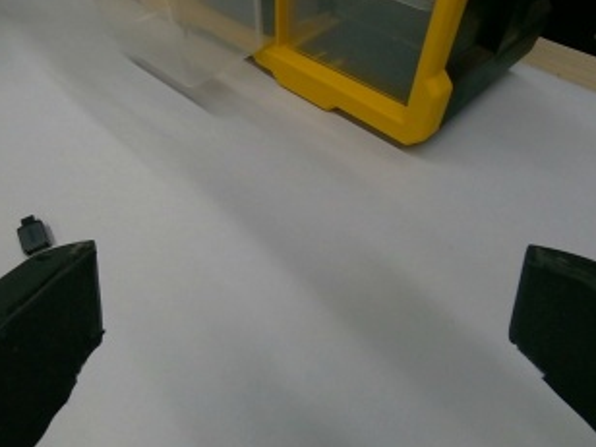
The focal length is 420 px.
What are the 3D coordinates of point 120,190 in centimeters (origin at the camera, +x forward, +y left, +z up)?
(25.8, 11.3, 2.1)

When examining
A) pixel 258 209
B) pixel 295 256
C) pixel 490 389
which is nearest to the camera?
pixel 490 389

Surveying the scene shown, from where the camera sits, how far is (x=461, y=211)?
255mm

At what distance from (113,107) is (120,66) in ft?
0.190

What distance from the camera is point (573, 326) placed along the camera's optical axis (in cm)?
8.0

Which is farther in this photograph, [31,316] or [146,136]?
[146,136]

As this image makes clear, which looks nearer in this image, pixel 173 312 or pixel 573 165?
pixel 173 312

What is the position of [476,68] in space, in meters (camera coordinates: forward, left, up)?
(0.263, -0.108, 0.094)

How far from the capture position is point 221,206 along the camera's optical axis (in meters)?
0.252

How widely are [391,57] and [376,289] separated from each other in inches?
5.58

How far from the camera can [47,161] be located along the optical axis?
273 millimetres

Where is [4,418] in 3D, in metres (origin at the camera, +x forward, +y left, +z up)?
(0.057, 0.042, -0.028)

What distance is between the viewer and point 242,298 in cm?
21.4

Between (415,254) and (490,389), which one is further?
(415,254)

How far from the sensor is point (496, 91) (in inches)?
13.07

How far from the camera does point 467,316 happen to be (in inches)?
8.35

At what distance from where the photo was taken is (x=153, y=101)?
316mm

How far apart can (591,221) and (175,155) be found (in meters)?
0.254

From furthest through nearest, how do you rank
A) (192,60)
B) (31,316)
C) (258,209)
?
(192,60)
(258,209)
(31,316)

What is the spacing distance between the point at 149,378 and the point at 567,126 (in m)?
0.313

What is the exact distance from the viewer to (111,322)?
203 mm

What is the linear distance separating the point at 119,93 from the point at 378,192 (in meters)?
0.216

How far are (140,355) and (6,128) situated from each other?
21.8cm
